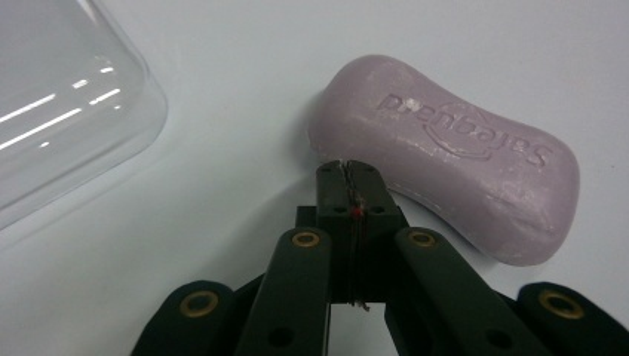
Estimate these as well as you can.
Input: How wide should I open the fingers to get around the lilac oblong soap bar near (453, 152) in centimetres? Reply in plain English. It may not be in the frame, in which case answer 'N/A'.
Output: 3.8cm, roughly.
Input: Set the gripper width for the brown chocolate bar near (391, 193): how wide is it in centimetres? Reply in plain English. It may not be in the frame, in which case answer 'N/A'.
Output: N/A
